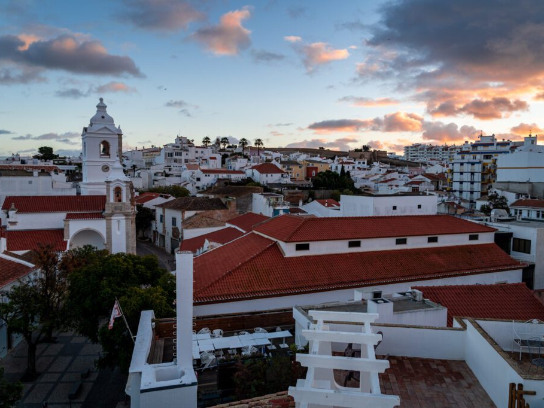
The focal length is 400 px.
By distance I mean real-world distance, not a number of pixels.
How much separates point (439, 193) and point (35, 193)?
5736cm

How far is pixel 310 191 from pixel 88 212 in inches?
1573

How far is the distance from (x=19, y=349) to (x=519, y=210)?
4485 cm

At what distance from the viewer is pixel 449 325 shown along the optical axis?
45.3ft

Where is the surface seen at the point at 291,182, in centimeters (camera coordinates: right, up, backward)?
(364, 415, -7545)

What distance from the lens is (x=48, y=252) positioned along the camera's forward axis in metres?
20.8

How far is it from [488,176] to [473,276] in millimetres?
53627

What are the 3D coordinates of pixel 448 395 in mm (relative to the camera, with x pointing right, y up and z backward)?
(3598, -3899, -8084)

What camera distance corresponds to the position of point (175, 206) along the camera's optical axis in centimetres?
4312

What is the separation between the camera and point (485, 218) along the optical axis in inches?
1219

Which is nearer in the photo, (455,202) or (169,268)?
(169,268)

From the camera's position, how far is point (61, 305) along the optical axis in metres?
21.5

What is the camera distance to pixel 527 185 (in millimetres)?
55547

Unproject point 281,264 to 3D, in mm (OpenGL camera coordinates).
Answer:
(469, -2961, -19470)

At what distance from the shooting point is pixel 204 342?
11.9 meters

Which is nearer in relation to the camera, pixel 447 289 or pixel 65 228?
pixel 447 289

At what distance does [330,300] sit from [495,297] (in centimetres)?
675

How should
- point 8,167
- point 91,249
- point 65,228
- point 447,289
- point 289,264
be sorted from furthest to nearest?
point 8,167 > point 65,228 > point 91,249 > point 289,264 > point 447,289

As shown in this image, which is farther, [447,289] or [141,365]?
[447,289]

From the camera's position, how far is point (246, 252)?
20682mm

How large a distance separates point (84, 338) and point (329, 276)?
14.7 metres

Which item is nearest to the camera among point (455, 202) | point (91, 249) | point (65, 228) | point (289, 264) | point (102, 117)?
point (289, 264)

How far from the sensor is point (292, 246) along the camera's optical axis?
20.1 metres
